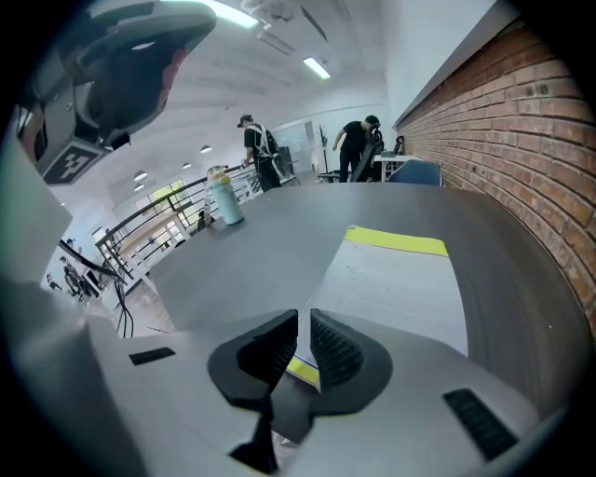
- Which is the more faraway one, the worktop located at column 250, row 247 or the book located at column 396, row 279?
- the worktop
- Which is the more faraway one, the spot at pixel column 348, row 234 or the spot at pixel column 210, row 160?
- the spot at pixel column 210, row 160
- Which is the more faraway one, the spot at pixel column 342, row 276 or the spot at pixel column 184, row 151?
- the spot at pixel column 184, row 151
